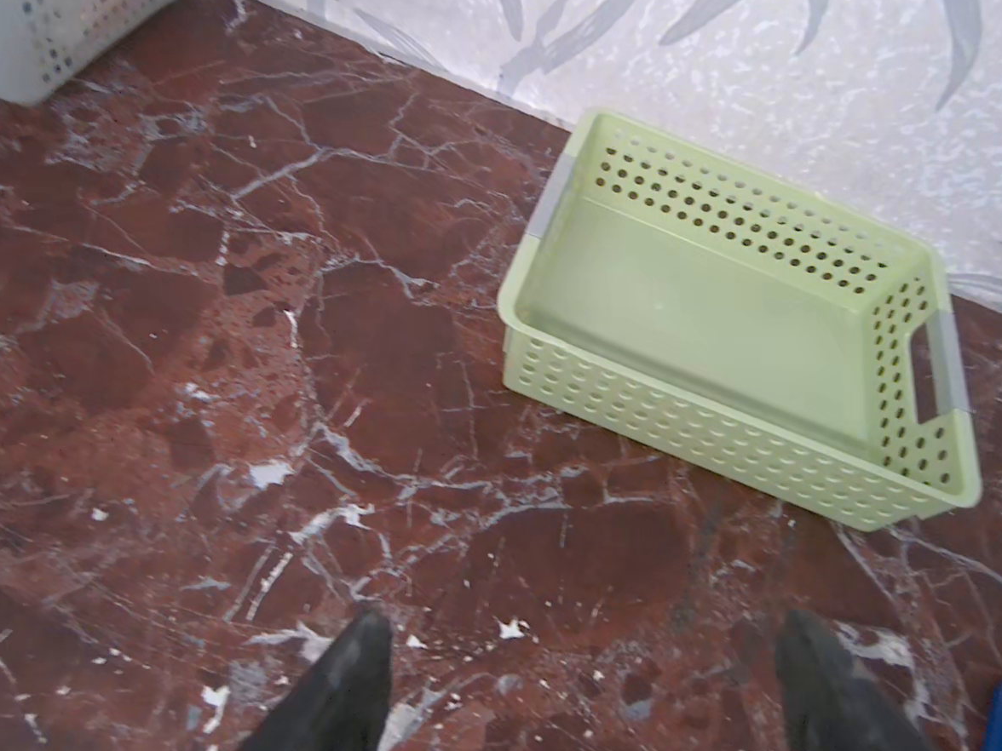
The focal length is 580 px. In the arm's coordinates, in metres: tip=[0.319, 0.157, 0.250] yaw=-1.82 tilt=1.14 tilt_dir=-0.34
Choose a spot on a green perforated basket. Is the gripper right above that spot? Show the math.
Green perforated basket: pixel (714, 312)
Where the gripper would land: (467, 740)
Offset right in the picture: about 0.167 m
Offset up in the picture: about 0.265 m
Picture right, in the arm's axes = (cos(yaw), sin(yaw)) = (cos(-1.82), sin(-1.82)) = (-0.247, -0.969)
Picture up, in the arm's axes = (-sin(yaw), cos(yaw)) = (0.969, -0.247)
Move = offset right * picture right + offset up * picture up = 0.167 * (-0.247, -0.969) + 0.265 * (0.969, -0.247) = (0.216, -0.227) m
New position = tip + move = (0.319, 0.157) + (0.216, -0.227) = (0.535, -0.070) m
Length of the move = sqrt(0.216^2 + (-0.227)^2) = 0.313 m
Lined up (within 0.02 m)? 0.313 >= 0.02, so no
